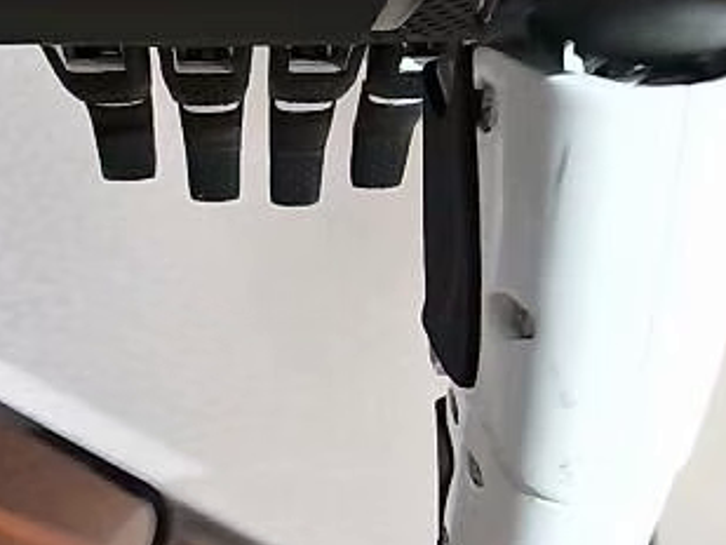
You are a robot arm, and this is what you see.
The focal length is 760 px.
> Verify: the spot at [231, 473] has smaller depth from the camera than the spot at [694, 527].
Yes.
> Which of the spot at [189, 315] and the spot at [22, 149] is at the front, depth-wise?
The spot at [22, 149].
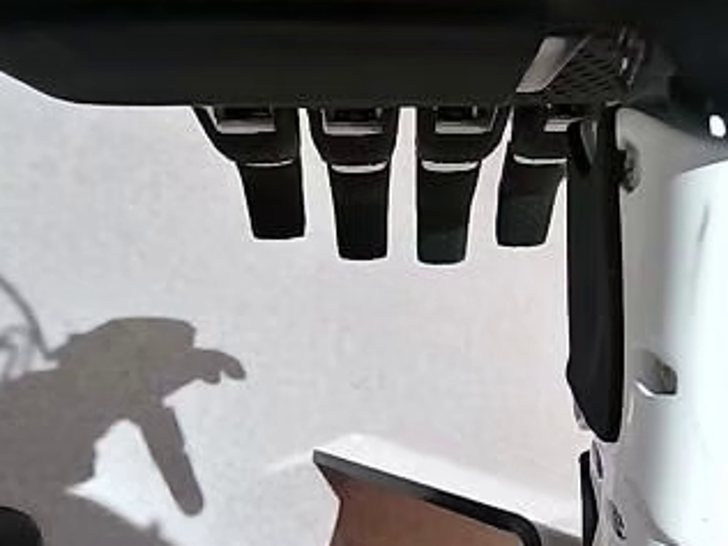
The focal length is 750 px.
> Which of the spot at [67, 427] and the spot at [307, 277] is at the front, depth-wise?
The spot at [67, 427].
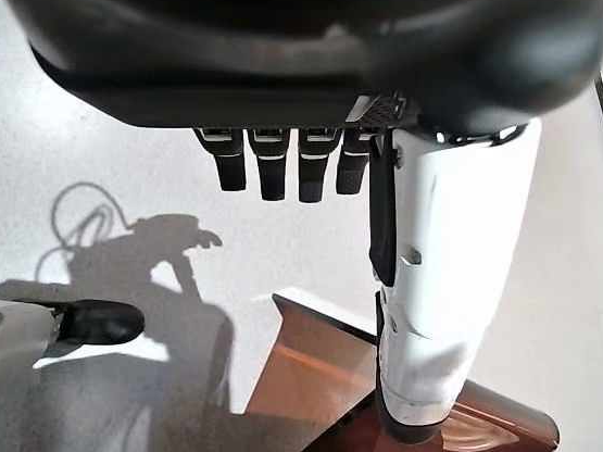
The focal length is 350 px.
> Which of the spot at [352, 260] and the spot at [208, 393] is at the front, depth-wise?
The spot at [208, 393].
